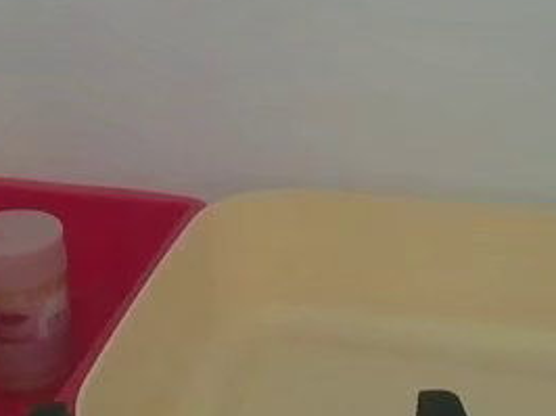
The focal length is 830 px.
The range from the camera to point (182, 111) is 53.3 centimetres.
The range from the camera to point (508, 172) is 51.7 centimetres.
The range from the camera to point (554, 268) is 45.7 centimetres.
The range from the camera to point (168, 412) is 38.5 centimetres.
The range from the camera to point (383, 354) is 45.6 centimetres.
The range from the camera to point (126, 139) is 54.5 centimetres.
